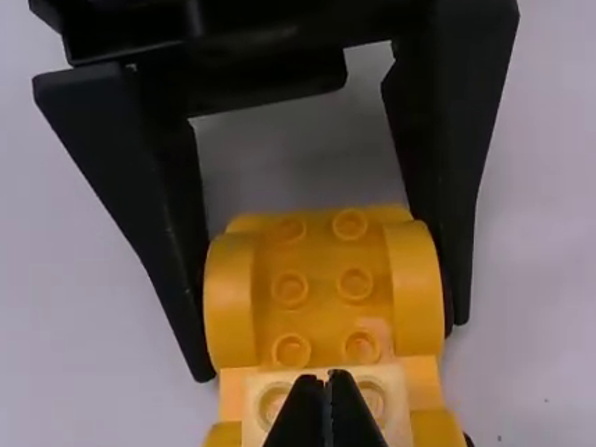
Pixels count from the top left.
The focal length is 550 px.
What distance is the point at [453, 53] from the camera at, in cm? No need to be exact. Answer: 11 cm
What distance is the point at [188, 40] from the camera at, in cm? No need to be exact. Answer: 11 cm
What distance is the point at [253, 131] from the camera at, in cm? No need to be exact. Answer: 19 cm
What distance is the point at [70, 353] from the camera at, in cm? No need to be exact. Answer: 16 cm
What distance is the point at [222, 81] from the camera at, in cm? No need to be exact. Answer: 14 cm
What distance is the point at [149, 318] from the camera at, in cm? No need to be exact. Answer: 16 cm
